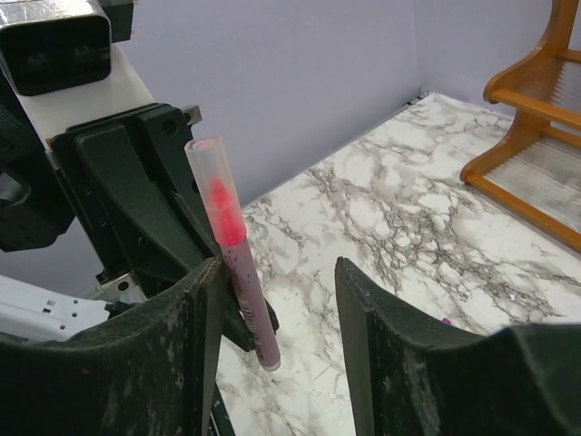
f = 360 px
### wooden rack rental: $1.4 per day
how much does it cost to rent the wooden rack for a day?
it costs $1.4 per day.

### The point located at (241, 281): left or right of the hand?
Looks like left.

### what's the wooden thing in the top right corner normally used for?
it looks like a rack or shelf, which is used for holding and organising things.

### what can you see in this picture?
there's a thin tube with a pinkish-red part, a black gripper, black and white robot parts, a marble-patterned surface, a wooden rack and a plain wall.

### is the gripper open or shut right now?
open

